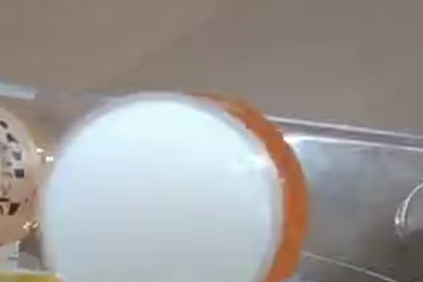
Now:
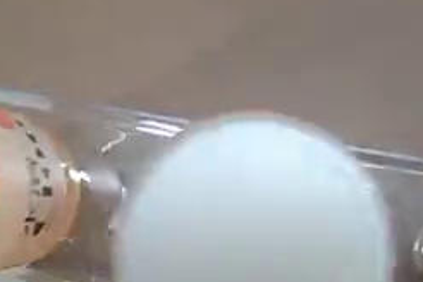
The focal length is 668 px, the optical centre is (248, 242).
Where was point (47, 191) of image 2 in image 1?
[19, 173]
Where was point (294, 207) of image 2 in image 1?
[188, 174]
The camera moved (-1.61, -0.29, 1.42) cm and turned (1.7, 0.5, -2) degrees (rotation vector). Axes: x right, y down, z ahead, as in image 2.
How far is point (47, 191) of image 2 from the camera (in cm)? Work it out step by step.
Match in image 1: (19, 173)
Lens distortion: small
With the camera's turn undone = (19, 173) rotated by (-1.7, -0.5, 2) degrees = (15, 185)
Shift in x = 15 - 47 = -32 px
Pixels from centre = 15 - 248 = -233 px
Depth = (focal length × move right - pixels from centre × move ahead) / shift = (668 × (-1.61) - (-233) × 1.42) / (-32) = (-1075.48 - (-330.86)) / (-32) = -744.62 / (-32) = 23.3 cm
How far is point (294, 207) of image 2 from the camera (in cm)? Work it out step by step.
Match in image 1: (188, 174)
Lens distortion: small
With the camera's turn undone = (188, 174) rotated by (-1.7, -0.5, 2) degrees = (184, 192)
Shift in x = 184 - 294 = -110 px
Pixels from centre = 184 - 248 = -64 px
Depth = (focal length × move right - pixels from centre × move ahead) / shift = (668 × (-1.61) - (-64) × 1.42) / (-110) = (-1075.48 - (-90.88)) / (-110) = -984.6 / (-110) = 9.0 cm
